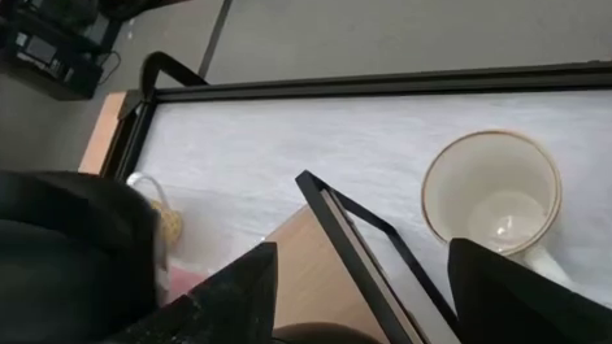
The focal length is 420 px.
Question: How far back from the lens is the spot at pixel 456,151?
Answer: 31.8 centimetres

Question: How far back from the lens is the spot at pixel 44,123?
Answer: 279.0 centimetres

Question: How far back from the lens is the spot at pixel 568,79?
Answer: 39.0 centimetres

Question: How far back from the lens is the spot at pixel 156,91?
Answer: 73.7 centimetres

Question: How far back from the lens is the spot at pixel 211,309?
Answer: 6.8 centimetres

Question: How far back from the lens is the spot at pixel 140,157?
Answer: 71.2 centimetres

